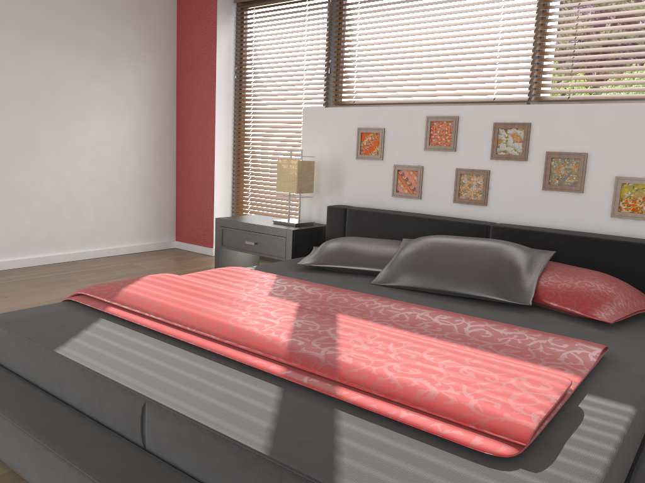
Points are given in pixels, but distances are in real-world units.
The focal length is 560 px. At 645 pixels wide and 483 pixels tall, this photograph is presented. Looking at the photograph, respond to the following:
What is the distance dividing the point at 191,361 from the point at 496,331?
975 mm

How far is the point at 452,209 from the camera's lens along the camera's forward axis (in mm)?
3252

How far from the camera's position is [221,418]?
123 centimetres

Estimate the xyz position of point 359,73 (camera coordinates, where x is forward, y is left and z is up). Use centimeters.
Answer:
(394, -26, 119)

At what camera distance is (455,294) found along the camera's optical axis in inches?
93.0

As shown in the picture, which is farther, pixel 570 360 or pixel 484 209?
pixel 484 209

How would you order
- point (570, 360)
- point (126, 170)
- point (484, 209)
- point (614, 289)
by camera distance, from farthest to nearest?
point (126, 170), point (484, 209), point (614, 289), point (570, 360)

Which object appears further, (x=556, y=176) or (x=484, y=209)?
(x=484, y=209)

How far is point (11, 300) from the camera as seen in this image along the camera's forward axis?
123 inches

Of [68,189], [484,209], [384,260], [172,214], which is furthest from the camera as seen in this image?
[172,214]

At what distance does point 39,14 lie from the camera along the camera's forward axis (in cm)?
382

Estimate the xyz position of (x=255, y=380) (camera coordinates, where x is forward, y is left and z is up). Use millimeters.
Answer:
(1442, 173, -360)

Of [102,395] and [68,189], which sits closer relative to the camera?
[102,395]

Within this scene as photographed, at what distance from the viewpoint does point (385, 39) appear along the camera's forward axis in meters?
3.79

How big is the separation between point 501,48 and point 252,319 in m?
2.45

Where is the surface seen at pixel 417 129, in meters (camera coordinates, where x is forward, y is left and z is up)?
(3.34, -0.57, 0.67)

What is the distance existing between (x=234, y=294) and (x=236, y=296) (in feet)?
0.09

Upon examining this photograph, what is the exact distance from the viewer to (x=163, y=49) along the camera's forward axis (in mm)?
4640

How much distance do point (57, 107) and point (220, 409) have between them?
3.47 meters

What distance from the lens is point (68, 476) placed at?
1249 mm

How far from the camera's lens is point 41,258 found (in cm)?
404

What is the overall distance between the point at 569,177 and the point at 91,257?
344cm

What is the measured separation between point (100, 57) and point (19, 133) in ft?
2.80
